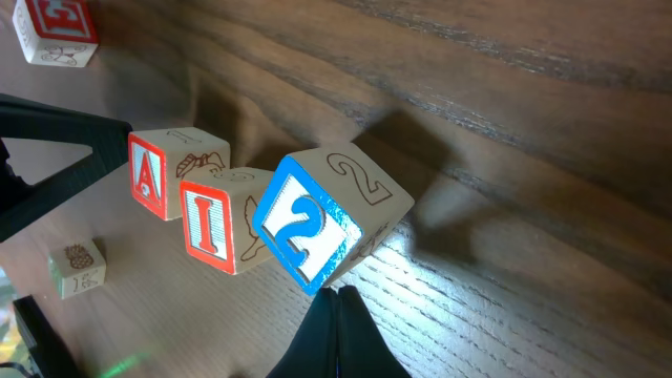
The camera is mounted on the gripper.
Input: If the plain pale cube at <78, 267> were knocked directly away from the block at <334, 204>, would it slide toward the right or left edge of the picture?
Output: left
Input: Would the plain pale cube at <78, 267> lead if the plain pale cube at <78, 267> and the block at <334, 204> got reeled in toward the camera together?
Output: no
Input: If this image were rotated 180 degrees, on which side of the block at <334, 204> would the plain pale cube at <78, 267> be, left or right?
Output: right
